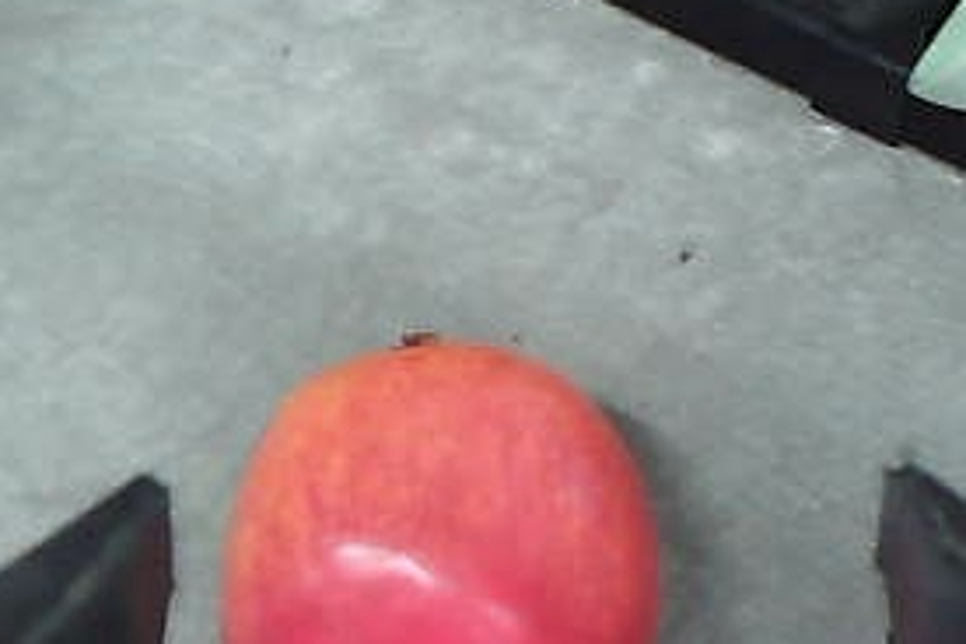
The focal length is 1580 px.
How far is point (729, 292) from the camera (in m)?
0.353
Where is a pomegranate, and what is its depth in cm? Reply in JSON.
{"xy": [439, 544], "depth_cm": 24.7}
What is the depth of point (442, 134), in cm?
38.9
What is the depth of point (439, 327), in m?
0.355
